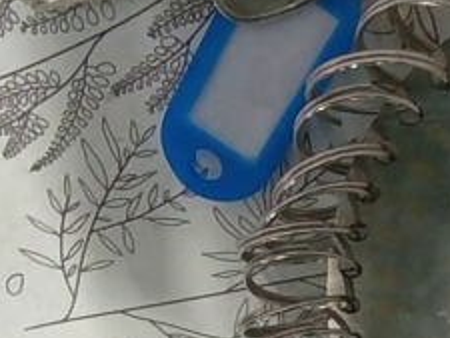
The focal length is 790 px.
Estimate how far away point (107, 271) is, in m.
0.162
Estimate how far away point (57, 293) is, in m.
0.167
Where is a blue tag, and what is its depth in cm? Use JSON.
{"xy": [239, 97], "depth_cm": 13.5}
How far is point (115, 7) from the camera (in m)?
0.133
